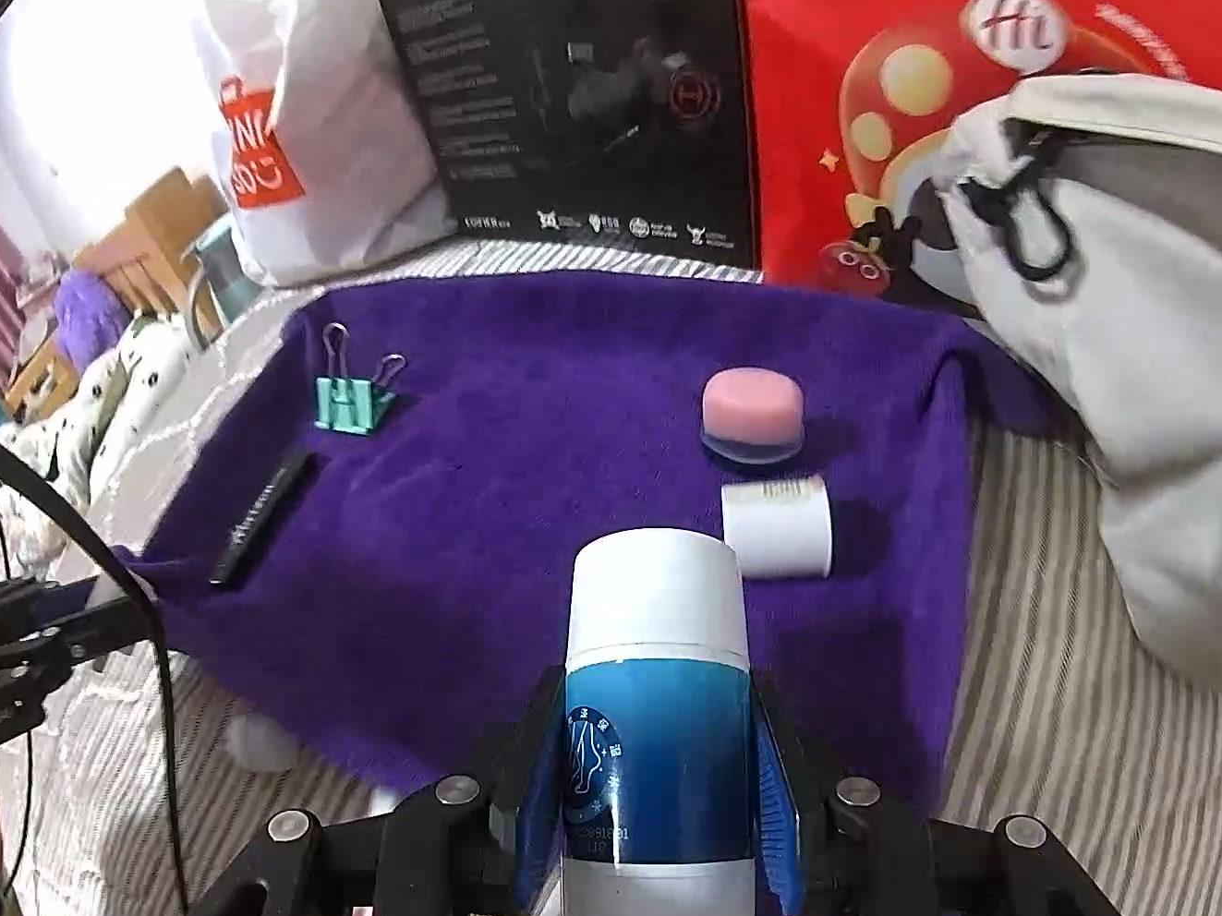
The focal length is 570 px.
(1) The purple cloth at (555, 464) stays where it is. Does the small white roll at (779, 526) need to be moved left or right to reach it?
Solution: left
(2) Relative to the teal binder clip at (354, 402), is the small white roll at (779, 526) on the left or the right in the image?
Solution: right
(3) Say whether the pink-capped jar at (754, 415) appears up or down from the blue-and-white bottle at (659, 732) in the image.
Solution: up
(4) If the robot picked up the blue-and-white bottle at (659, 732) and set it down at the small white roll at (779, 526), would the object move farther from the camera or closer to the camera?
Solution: farther
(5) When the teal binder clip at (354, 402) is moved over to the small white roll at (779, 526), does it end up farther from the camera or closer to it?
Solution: closer
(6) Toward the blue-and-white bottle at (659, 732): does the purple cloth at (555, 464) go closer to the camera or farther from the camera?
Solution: closer
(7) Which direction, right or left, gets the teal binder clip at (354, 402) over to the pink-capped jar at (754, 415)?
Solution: right
